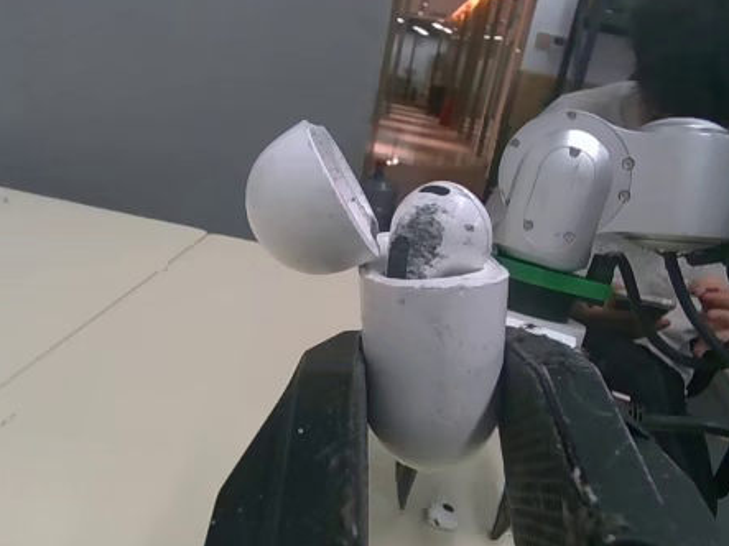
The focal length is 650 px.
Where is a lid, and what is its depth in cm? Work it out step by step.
Position in the image: (310, 216)
Edge pixels: (272, 141), (338, 272)
Size in pixels = sqrt((338 - 272)^2 + (272 - 141)^2) = 147 px
True size: about 2.0 cm
Distance = focal length * true size / size in pixels = 650 * 2.0 / 147 = 8.8 cm
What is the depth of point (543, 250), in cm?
28.7
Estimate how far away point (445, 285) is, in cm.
8.0
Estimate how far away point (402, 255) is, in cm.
8.5
